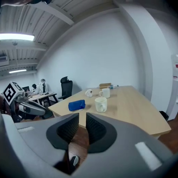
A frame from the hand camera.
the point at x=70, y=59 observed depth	131.9 centimetres
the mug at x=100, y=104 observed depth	34.5 centimetres
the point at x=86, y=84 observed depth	133.0 centimetres
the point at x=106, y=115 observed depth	32.6 centimetres
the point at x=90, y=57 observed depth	108.8 centimetres
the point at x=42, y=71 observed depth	234.4 centimetres
